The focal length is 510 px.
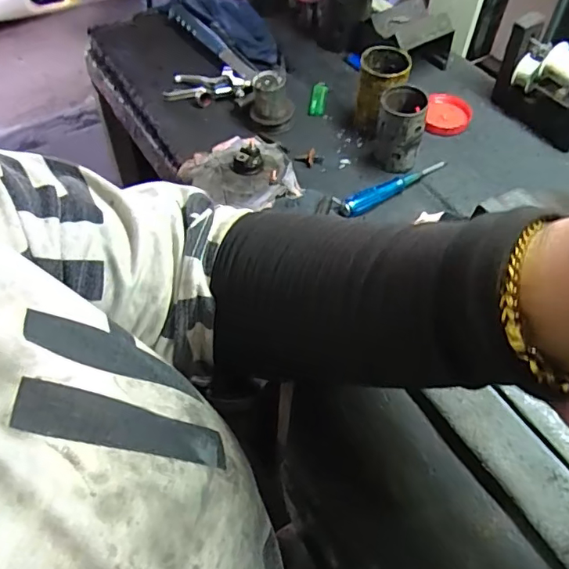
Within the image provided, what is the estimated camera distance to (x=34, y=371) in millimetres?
180

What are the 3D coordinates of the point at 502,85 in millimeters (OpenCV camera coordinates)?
(359, -327, 828)

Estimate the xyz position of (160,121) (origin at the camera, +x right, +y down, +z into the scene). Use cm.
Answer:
(-21.6, -28.5, 89.3)

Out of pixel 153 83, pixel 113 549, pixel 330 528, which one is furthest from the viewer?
pixel 153 83

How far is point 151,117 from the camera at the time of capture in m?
0.902

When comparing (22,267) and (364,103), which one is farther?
(364,103)

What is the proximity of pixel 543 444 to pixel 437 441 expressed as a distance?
0.168 ft

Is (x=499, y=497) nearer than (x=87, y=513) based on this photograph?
No

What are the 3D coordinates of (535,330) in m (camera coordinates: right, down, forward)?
(0.067, 0.012, 0.134)

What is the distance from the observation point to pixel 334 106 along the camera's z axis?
89.3cm

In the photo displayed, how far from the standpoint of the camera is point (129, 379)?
21.2 centimetres

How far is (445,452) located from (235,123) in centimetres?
73.8

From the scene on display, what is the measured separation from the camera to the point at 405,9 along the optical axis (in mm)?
903

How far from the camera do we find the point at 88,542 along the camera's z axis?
0.540 ft

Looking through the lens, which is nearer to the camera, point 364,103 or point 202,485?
point 202,485

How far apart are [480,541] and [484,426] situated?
5.3cm

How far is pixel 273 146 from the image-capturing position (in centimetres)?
81.7

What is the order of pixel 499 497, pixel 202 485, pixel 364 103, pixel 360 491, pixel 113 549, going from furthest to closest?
pixel 364 103 → pixel 360 491 → pixel 499 497 → pixel 202 485 → pixel 113 549

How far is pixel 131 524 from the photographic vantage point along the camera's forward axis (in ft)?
0.588

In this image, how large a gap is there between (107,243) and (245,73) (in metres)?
0.762

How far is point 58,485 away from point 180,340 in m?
0.108

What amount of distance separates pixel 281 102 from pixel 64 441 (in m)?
0.726

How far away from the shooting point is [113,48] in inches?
40.98
